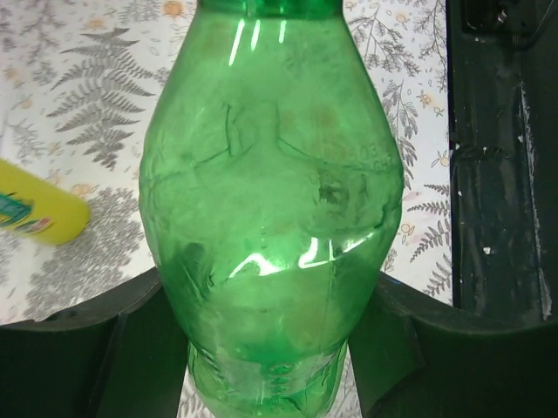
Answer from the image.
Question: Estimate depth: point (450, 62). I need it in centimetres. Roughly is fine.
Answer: approx. 34 cm

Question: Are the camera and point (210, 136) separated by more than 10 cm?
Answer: nope

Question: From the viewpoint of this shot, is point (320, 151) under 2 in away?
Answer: nope

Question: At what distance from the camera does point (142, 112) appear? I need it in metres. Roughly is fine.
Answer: approx. 0.32 m

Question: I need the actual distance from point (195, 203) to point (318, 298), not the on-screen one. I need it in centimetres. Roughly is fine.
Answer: approx. 3 cm

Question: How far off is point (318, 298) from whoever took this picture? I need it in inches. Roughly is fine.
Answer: approx. 3 in

